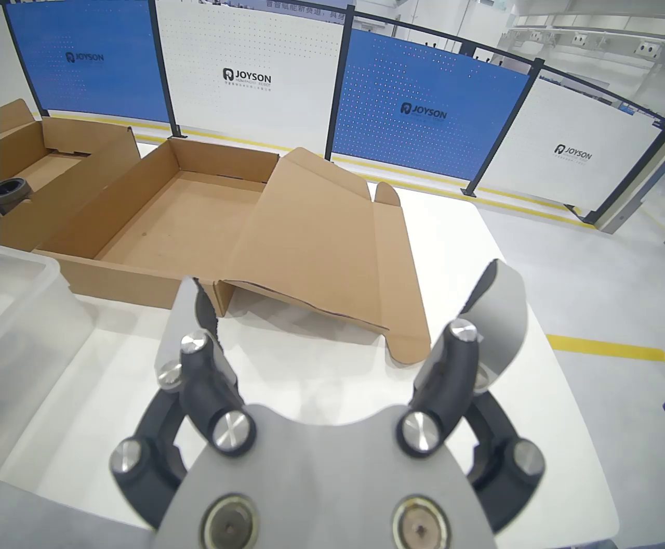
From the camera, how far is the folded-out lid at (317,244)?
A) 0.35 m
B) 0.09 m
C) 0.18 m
A

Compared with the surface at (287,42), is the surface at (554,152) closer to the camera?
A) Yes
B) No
B

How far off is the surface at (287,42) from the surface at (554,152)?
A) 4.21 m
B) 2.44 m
B

